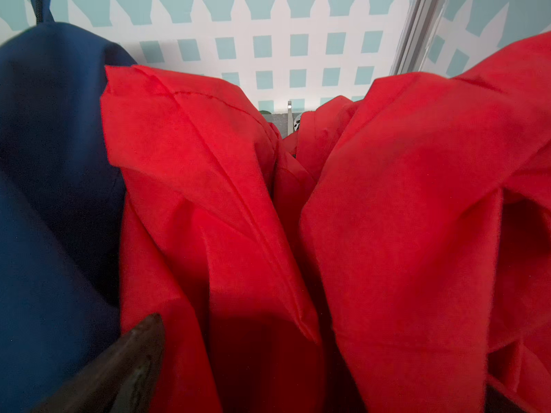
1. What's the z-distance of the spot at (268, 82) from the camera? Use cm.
That's 42.8 cm.
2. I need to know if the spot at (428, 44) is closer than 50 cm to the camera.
Yes.
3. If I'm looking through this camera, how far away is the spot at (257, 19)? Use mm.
About 361 mm from the camera.
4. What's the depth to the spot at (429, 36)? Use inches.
Its depth is about 13.3 in.
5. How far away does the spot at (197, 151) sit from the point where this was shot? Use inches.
4.1 in, roughly.
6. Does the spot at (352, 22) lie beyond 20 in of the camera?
No.
